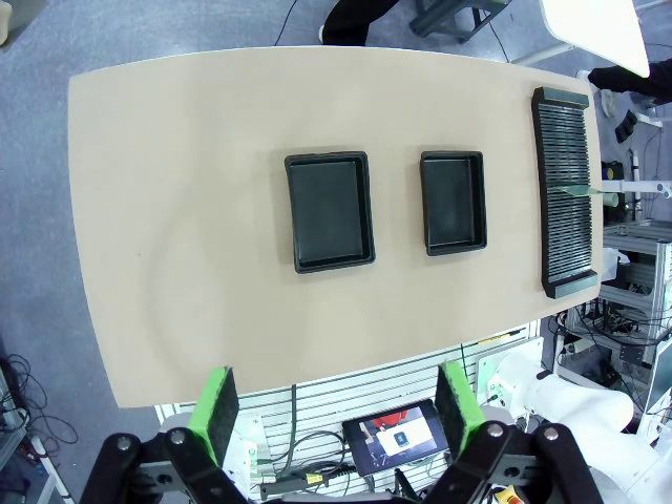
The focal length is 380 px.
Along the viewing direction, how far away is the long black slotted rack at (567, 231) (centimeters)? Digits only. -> 78.3
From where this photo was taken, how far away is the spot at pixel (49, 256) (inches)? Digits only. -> 48.9
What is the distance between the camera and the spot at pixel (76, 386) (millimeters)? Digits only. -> 1341
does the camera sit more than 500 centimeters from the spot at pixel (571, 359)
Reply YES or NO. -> NO
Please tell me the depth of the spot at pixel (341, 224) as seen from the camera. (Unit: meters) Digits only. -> 0.648
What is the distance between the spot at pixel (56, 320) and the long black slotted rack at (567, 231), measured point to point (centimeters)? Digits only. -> 184.2
